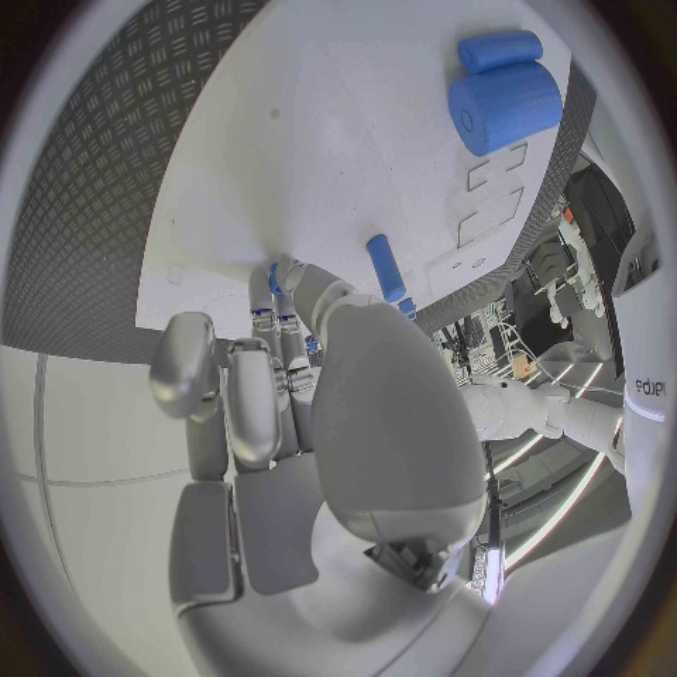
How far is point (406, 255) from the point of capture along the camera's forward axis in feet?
0.572

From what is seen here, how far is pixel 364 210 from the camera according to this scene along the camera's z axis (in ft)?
0.378

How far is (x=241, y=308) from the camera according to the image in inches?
6.91

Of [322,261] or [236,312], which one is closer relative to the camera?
[322,261]

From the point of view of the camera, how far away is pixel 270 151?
0.227ft

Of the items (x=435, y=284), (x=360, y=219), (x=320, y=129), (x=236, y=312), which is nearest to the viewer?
(x=320, y=129)

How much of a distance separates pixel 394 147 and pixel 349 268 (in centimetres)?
9.5

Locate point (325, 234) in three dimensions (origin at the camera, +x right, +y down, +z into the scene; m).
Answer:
(-0.005, -0.057, 0.125)

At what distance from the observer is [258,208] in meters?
0.092

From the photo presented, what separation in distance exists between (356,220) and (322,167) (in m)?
0.044

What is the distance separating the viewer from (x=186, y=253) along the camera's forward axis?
96 mm

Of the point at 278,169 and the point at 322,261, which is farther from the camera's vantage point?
the point at 322,261

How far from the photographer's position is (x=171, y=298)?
0.125m

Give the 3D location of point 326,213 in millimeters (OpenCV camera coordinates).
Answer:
(-4, -62, 110)

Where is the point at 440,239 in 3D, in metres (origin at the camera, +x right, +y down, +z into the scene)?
(0.107, -0.078, 0.161)

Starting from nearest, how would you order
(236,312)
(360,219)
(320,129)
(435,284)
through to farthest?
(320,129) < (360,219) < (236,312) < (435,284)

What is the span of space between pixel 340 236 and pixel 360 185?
0.037 m

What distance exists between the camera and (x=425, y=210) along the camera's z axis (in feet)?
0.414

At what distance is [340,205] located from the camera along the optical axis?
0.107 m

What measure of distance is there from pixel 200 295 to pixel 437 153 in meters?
0.194

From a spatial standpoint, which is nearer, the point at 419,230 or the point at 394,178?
the point at 394,178

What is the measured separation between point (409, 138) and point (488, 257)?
23.7cm

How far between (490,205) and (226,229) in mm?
195
